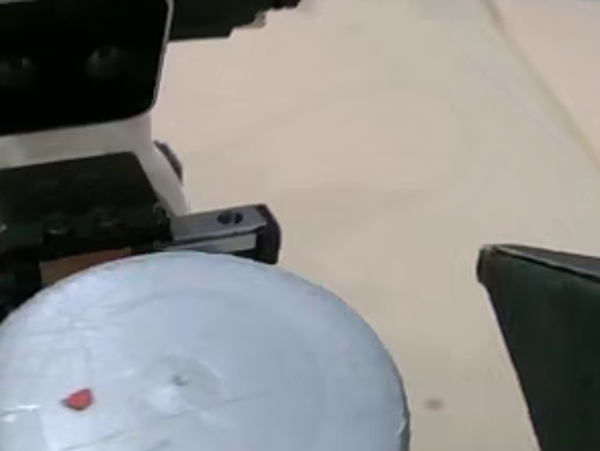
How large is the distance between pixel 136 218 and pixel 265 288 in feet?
0.24

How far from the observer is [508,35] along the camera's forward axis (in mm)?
615

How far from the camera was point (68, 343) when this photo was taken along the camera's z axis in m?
0.08

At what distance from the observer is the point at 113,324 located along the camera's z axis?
0.291 ft

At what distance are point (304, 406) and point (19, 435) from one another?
0.096 ft

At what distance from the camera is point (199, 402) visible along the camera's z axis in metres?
0.09

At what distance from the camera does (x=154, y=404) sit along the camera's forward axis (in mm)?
84

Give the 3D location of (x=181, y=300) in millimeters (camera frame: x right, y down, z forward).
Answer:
(-14, 9, 96)

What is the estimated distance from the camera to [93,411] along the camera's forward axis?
0.08m

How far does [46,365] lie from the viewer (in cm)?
8.2

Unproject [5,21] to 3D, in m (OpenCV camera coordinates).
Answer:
(-0.052, -0.036, 0.135)

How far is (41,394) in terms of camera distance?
8.1 centimetres

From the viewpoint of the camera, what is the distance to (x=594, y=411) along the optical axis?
8.5 centimetres

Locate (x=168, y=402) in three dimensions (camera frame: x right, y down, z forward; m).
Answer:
(-0.014, 0.018, 0.084)
